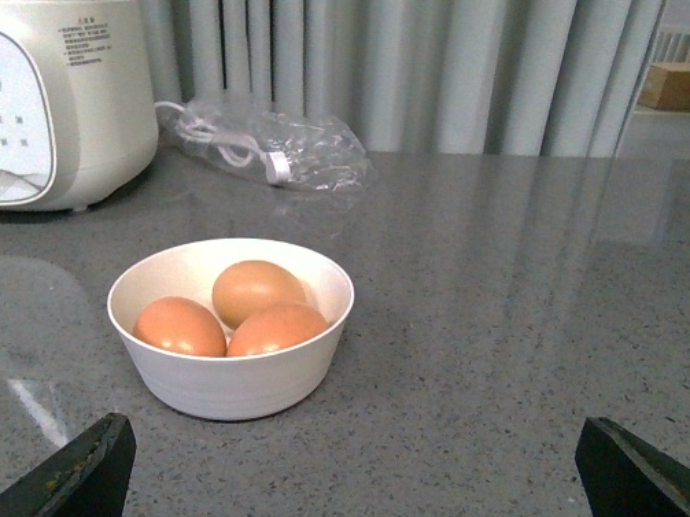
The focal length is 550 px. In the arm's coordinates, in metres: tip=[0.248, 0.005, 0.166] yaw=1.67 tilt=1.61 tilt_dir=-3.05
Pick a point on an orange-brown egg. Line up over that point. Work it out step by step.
Orange-brown egg: pixel (180, 325)
Spot straight below the gripper: below the image
Offset right in the image ≈ -0.064 m
Offset up in the image ≈ 0.137 m
Image right, in the arm's axes = (cos(yaw), sin(yaw)) = (cos(1.67), sin(1.67)) = (-0.099, 0.995)
Image up, in the arm's axes = (-sin(yaw), cos(yaw)) = (-0.995, -0.099)
Move = offset right × image right + offset up × image up = -0.064 × (-0.099, 0.995) + 0.137 × (-0.995, -0.099) = (-0.130, -0.077) m
New position = tip + move = (0.248, 0.005) + (-0.130, -0.077) = (0.118, -0.072) m
Length of the move = √((-0.130)² + (-0.077)²) = 0.151 m
Lined up before the move (within 0.02 m)? 0.151 ≥ 0.02, so no
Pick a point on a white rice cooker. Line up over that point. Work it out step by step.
White rice cooker: pixel (8, 99)
Spot straight below the gripper: below the image
Offset right in the image ≈ -0.216 m
Offset up in the image ≈ 0.333 m
Image right, in the arm's axes = (cos(yaw), sin(yaw)) = (cos(1.67), sin(1.67)) = (-0.099, 0.995)
Image up, in the arm's axes = (-sin(yaw), cos(yaw)) = (-0.995, -0.099)
Move = offset right × image right + offset up × image up = -0.216 × (-0.099, 0.995) + 0.333 × (-0.995, -0.099) = (-0.310, -0.248) m
New position = tip + move = (0.248, 0.005) + (-0.310, -0.248) = (-0.062, -0.243) m
Length of the move = √((-0.310)² + (-0.248)²) = 0.397 m
Lined up before the move (within 0.02 m)? 0.397 ≥ 0.02, so no
